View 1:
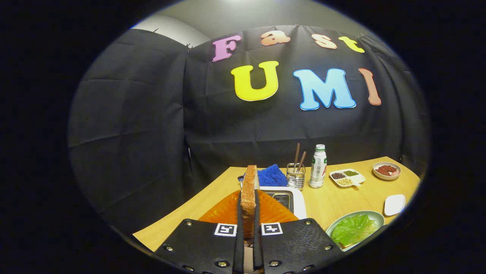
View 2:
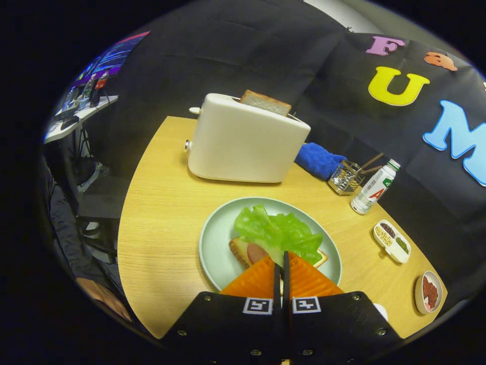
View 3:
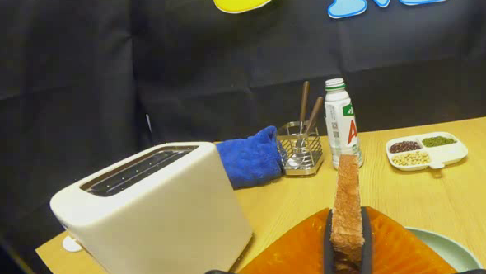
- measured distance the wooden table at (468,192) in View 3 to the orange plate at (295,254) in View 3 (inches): 14
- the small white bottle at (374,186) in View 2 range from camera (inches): 14
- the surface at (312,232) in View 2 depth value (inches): 10
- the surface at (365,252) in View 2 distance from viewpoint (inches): 10
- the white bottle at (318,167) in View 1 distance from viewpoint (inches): 17
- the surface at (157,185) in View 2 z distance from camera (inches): 10
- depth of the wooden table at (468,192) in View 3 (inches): 11
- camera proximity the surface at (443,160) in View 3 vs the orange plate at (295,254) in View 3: orange plate at (295,254) in View 3
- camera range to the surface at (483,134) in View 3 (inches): 18
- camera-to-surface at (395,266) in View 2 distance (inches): 9
